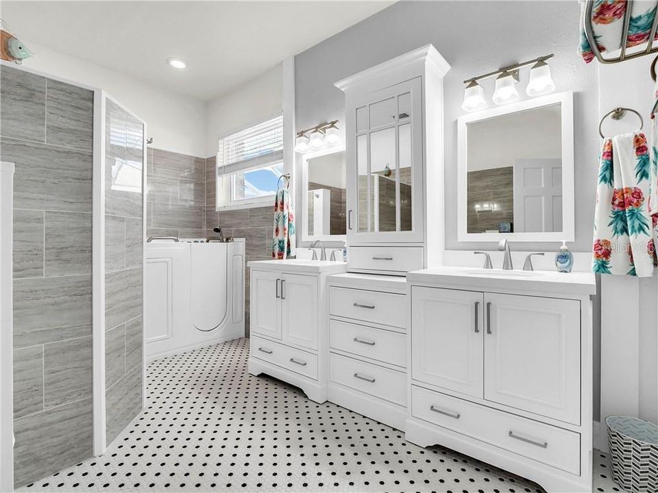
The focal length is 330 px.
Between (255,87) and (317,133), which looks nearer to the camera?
(317,133)

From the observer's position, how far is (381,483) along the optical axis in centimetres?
142

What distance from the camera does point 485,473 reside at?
1.49m

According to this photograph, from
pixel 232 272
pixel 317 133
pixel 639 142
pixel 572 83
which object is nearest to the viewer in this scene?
pixel 639 142

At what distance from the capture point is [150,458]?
1584 mm

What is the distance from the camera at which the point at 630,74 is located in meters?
1.60

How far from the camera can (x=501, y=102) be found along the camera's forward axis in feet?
6.45

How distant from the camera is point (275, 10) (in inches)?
101

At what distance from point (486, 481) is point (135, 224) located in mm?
2200

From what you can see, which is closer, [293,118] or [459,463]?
[459,463]

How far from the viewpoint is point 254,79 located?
3.67m

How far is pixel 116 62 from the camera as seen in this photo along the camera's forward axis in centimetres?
333

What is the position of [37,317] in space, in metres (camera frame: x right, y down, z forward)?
(-1.25, 0.30, 1.43)

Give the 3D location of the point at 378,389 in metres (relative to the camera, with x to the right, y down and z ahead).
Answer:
(0.29, 0.82, 1.92)

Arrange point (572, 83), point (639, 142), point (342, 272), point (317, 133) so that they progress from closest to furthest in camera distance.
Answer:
1. point (639, 142)
2. point (572, 83)
3. point (342, 272)
4. point (317, 133)

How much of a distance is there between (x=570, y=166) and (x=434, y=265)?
89cm

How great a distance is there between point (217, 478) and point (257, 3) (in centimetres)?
301

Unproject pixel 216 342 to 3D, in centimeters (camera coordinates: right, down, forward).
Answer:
(-115, 98, 341)

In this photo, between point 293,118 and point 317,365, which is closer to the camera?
point 317,365

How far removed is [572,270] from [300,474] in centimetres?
168

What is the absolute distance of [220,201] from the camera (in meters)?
4.10

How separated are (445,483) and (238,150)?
3648 mm

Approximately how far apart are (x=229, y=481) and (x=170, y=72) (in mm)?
3731
